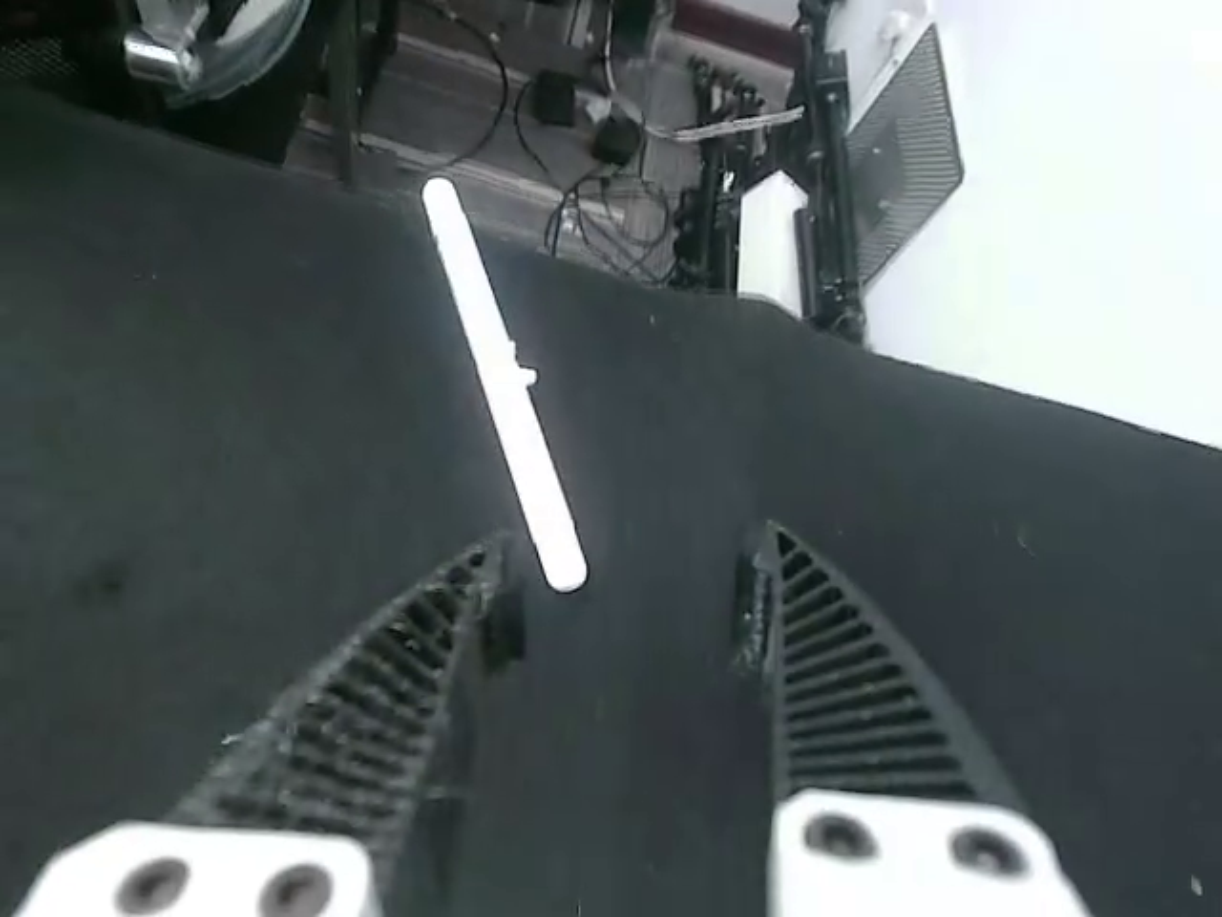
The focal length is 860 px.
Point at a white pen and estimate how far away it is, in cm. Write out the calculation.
Position in the image: (501, 392)
Endpoints: (483, 391), (536, 374)
Span in pixels = √((536 − 483)² + (391 − 374)²) = 56 px
Physical span ≈ 1.7 cm
Distance = focal length × physical span / span in pixels = 860 × 1.7 / 56 = 26.1 cm
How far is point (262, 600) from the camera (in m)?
0.216
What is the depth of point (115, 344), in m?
0.235
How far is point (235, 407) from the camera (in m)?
0.236
